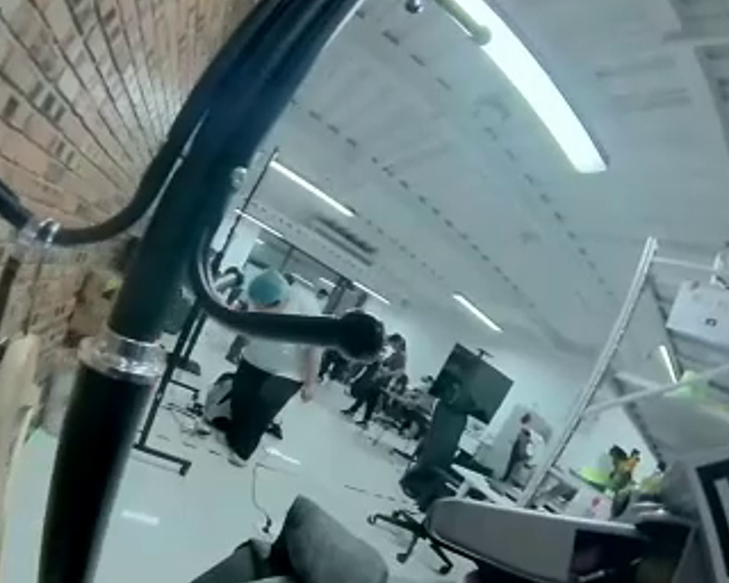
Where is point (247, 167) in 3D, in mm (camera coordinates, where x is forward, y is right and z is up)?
(196, -64, 73)

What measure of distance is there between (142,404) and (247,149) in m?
0.16

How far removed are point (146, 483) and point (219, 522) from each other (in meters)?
0.40

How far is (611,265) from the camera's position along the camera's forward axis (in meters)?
3.09

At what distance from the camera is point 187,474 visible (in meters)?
1.45

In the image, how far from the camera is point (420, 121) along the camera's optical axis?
2.85 meters

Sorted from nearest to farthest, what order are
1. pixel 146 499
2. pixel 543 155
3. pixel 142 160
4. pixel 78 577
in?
pixel 78 577, pixel 146 499, pixel 142 160, pixel 543 155

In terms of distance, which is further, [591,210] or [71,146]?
[591,210]

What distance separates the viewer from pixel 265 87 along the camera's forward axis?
0.20 meters

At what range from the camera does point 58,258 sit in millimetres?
940

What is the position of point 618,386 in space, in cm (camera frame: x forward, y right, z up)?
(119.2, 101.2, -30.3)

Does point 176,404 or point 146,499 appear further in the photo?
point 176,404

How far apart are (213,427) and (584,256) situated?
11.908 feet

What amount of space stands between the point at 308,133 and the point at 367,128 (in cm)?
71.3

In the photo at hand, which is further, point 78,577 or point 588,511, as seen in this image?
point 588,511

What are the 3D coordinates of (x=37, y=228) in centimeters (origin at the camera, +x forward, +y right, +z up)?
(14.3, -16.8, 4.7)

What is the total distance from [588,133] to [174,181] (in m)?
2.01

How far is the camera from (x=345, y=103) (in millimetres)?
3011

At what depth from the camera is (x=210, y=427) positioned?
2074 mm

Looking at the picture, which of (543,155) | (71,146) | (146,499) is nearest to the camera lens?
(71,146)

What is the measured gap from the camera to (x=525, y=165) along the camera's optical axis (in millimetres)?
2692

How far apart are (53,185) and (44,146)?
0.527ft

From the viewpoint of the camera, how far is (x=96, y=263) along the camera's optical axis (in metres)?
1.38
